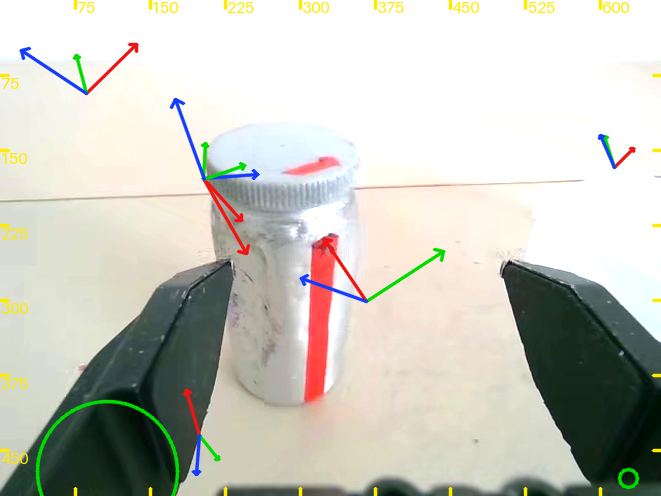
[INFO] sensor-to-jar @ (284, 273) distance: 14 centimetres.
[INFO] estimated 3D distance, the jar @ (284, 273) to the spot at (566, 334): 9 centimetres.
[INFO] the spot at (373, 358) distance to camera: 20 centimetres.
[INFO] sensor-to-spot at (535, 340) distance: 9 centimetres.
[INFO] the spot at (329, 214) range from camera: 13 centimetres.
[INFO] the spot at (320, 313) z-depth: 15 centimetres.
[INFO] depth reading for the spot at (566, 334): 8 centimetres.
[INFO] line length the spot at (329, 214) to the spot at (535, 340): 7 centimetres.
